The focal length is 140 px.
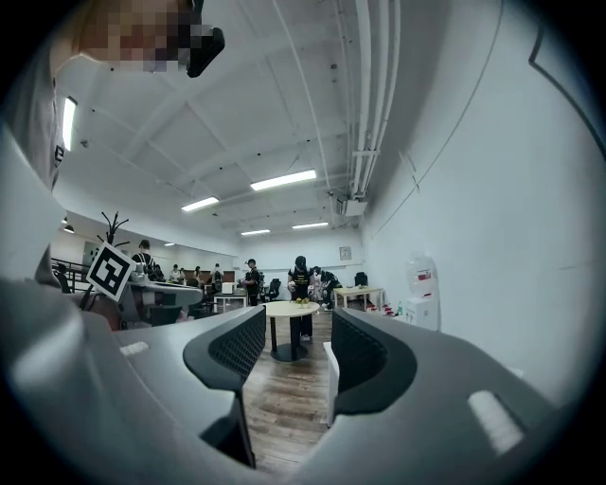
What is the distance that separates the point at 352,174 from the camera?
8.942 feet

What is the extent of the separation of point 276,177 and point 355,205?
208.2 centimetres

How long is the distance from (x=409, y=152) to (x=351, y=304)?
457.3 centimetres

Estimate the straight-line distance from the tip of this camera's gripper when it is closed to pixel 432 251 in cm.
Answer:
182.1

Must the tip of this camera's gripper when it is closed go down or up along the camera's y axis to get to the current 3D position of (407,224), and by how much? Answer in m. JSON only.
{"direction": "up", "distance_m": 0.248}

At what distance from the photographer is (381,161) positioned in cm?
232.4

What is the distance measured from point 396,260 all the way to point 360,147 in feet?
6.455

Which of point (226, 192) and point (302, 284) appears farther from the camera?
point (226, 192)

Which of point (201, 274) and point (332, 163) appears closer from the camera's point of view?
point (332, 163)

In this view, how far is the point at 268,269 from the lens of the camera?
5815 mm

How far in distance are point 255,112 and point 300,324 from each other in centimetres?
366.7

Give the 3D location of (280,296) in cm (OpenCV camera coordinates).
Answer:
(-84.9, 233.0, 544.7)

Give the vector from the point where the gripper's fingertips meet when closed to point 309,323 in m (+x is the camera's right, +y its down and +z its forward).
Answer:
(0.136, 1.506, 2.265)

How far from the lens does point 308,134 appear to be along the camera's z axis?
224.8 centimetres

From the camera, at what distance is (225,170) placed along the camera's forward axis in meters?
2.926

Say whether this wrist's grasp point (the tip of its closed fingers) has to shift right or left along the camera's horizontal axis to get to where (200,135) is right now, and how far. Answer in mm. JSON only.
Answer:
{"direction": "left", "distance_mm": 1854}

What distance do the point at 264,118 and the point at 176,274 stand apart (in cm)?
551.8

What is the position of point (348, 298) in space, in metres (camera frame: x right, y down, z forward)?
(1.777, 2.322, 5.047)

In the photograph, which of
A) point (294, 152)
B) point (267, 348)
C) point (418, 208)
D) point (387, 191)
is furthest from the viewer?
point (294, 152)

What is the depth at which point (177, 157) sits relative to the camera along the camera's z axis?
225.7cm

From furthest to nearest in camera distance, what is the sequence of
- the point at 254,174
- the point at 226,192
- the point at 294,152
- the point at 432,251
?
the point at 226,192
the point at 254,174
the point at 294,152
the point at 432,251

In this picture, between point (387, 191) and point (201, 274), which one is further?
point (201, 274)

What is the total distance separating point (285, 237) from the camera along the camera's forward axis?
19.454 ft

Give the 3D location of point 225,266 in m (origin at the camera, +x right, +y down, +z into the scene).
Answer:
(-3.109, 1.185, 5.392)

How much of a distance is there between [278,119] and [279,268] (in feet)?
16.396

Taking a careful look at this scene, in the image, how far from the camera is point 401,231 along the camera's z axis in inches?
77.93

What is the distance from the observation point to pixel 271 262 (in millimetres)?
5849
